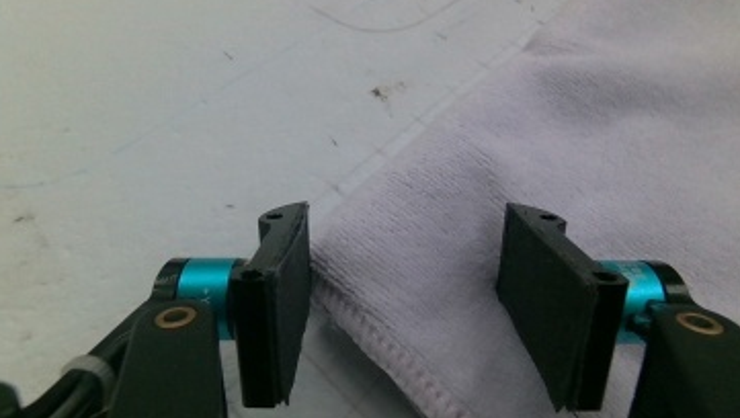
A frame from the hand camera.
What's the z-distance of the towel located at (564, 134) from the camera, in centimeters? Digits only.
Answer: 14.1
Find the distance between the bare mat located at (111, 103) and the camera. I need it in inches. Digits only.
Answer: 5.7
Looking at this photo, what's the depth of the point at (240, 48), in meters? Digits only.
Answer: 0.164
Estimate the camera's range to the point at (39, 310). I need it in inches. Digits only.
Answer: 4.2
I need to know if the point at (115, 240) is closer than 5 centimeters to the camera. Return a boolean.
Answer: false
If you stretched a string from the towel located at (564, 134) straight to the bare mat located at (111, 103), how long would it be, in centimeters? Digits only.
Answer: 14.7
